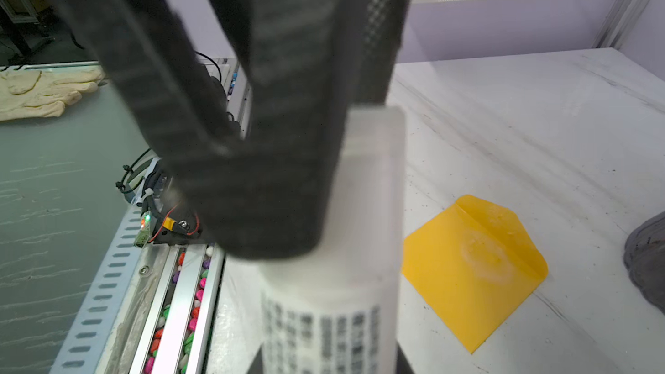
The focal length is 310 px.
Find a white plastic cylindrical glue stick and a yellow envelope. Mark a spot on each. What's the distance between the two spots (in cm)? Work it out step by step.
White plastic cylindrical glue stick: at (332, 319), depth ≈ 4.8 cm
Yellow envelope: at (473, 266), depth ≈ 31.5 cm
Difference in the image plane ≈ 16.8 cm
Depth difference = 31.5 - 4.8 = 26.7 cm
Distance = √(difference in the image plane² + depth difference²) = √(16.8² + 26.7²) = 31.5 cm
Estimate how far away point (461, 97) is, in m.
0.524
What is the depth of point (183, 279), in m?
0.321
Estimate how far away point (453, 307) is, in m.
0.289
